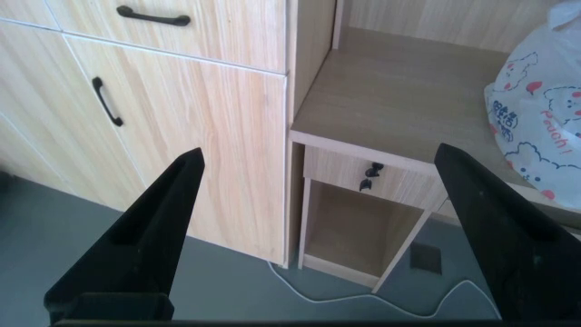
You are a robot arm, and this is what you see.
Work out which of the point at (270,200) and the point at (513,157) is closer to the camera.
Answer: the point at (513,157)
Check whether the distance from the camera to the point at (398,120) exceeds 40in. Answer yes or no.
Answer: no
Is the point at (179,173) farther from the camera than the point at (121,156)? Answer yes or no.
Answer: no
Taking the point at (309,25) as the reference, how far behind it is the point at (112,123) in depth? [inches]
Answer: 10.1in
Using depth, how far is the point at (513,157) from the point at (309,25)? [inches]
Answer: 15.6in
